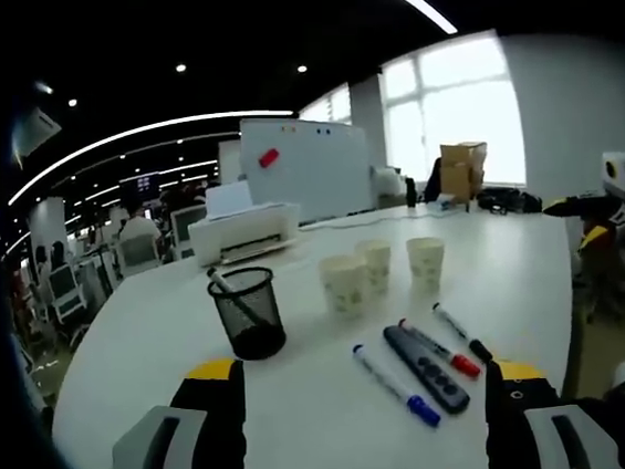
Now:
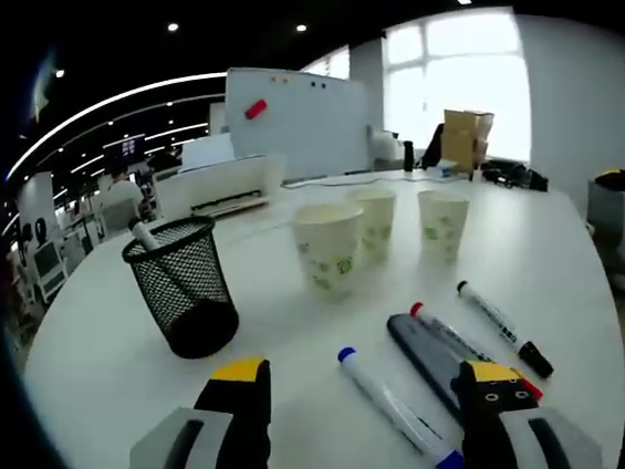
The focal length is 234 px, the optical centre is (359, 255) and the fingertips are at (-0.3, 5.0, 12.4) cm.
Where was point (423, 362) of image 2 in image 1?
[406, 353]
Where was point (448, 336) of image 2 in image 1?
[421, 338]
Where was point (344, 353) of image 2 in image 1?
[356, 348]
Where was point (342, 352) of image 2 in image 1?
[355, 347]
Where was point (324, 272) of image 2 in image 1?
[342, 302]
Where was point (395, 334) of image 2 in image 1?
[389, 338]
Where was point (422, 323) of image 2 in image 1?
[404, 331]
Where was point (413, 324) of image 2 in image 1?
[399, 332]
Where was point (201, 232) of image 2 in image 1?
[266, 280]
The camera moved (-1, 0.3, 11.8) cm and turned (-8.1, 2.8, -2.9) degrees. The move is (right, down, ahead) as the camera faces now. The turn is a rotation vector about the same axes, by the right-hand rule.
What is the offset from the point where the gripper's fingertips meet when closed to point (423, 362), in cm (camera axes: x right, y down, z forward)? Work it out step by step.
Same point in image 1: (406, 353)
Lens distortion: large, but it mostly cancels out here
With the camera's turn undone = (406, 353) rotated by (8.1, -2.8, 2.9) degrees = (388, 317)
Disparity in y = 317 - 362 = -45 px
Pixels from centre = 317 - 255 = 62 px
Depth = (focal length · move down - pixels from centre · move ahead) / disparity = (234 · 0.3 - 62 · 11.8) / (-45) = (70.2 - 731.6) / (-45) = -661.4 / (-45) = 14.7 cm
Right of the camera ≈ 4.4 cm
Down from the camera ≈ 7.5 cm
From the fingertips = (right, down, depth) - fingertips = (4.4, 7.5, 14.7) - (-0.3, 5.0, 12.4) = (4.7, 2.5, 2.3) cm
Between the fingers? no
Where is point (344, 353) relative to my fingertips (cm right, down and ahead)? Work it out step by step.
Same point in image 1: (356, 348)
Lens distortion: small
With the camera's turn undone = (356, 348) rotated by (8.1, -2.8, 2.9) degrees = (341, 311)
Disparity in y = 311 - 353 = -42 px
Pixels from centre = 311 - 255 = 56 px
Depth = (focal length · move down - pixels from centre · move ahead) / disparity = (234 · 0.3 - 56 · 11.8) / (-42) = (70.2 - 660.8) / (-42) = -590.6 / (-42) = 14.1 cm
Right of the camera ≈ -1.0 cm
Down from the camera ≈ 6.4 cm
From the fingertips = (right, down, depth) - fingertips = (-1.0, 6.4, 14.1) - (-0.3, 5.0, 12.4) = (-0.7, 1.4, 1.7) cm
Between the fingers? no
